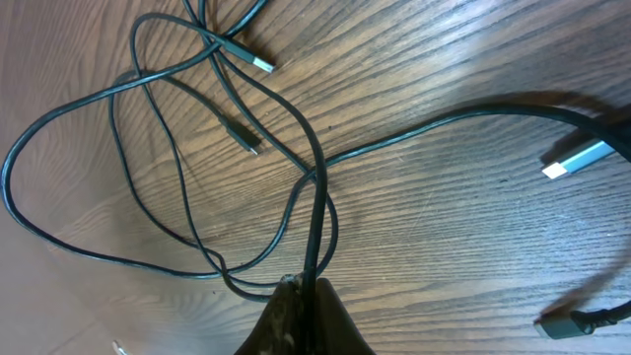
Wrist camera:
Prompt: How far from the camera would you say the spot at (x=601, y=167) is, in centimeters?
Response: Around 13.2 cm

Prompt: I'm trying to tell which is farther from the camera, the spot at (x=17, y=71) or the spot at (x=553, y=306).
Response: The spot at (x=17, y=71)

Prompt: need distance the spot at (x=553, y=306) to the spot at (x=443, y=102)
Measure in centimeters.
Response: Around 12.5 cm

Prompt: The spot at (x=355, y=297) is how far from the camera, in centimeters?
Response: Around 25.1 cm

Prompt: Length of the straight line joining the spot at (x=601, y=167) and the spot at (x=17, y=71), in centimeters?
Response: Around 57.0 cm

